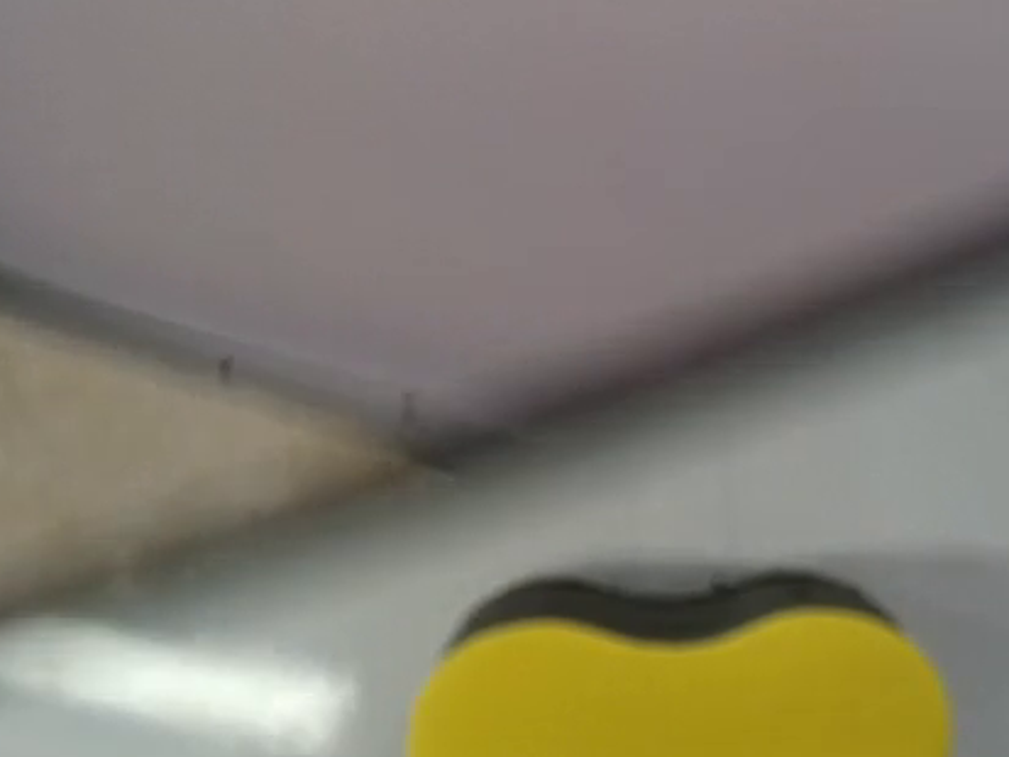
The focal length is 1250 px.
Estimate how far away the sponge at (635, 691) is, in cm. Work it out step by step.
True span ≈ 3.6 cm
Edge pixels: (423, 691), (946, 691)
Apparent span = 946 − 423 = 523 px
Depth = focal length × true span ÷ apparent span = 1250 × 3.6 ÷ 523 = 8.6 cm
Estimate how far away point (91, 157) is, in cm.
54.0
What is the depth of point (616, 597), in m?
0.097
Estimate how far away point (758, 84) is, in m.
0.347
